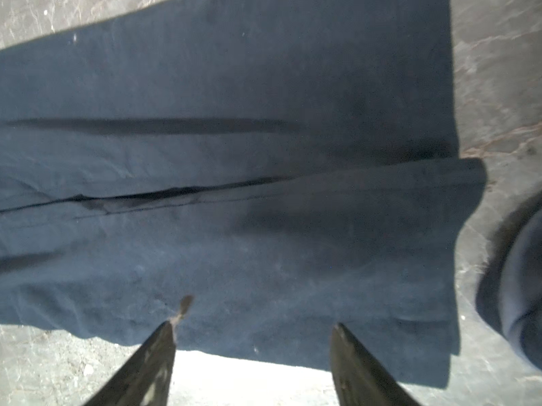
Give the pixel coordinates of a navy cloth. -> (223,210)
